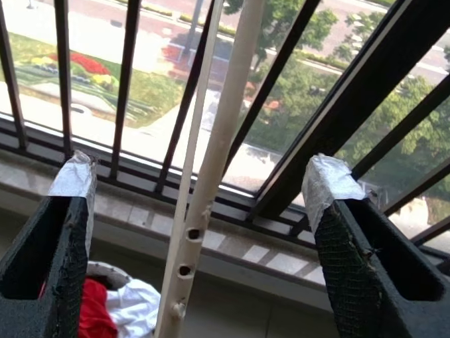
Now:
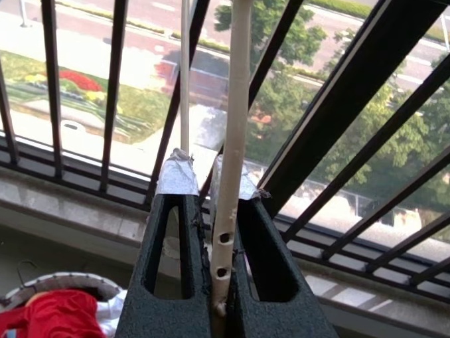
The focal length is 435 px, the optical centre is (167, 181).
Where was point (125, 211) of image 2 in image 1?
[135, 198]
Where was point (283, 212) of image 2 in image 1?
[296, 201]
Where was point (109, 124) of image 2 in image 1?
[121, 109]
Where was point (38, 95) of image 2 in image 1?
[45, 78]
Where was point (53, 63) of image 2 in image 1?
[64, 46]
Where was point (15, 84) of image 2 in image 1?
[22, 66]
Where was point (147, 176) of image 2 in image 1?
[157, 162]
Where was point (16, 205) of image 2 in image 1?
[24, 191]
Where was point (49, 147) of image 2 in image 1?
[58, 132]
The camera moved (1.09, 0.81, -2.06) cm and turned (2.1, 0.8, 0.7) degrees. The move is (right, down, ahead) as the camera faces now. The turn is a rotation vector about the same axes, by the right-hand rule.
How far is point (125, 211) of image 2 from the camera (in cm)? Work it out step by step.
In image 1: (135, 198)
Lens distortion: small
Corrected for the turn = (135, 198) rotated by (-2.1, -0.8, -0.7) degrees = (129, 214)
Parallax in x = 129 - 125 = 4 px, too small to triangulate
Depth ≈ 118.5 cm
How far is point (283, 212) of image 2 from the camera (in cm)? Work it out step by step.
In image 1: (296, 201)
Lens distortion: small
Corrected for the turn = (296, 201) rotated by (-2.1, -0.8, -0.7) degrees = (290, 215)
Parallax in x = 290 - 283 = 7 px, too small to triangulate
Depth ≈ 112.1 cm
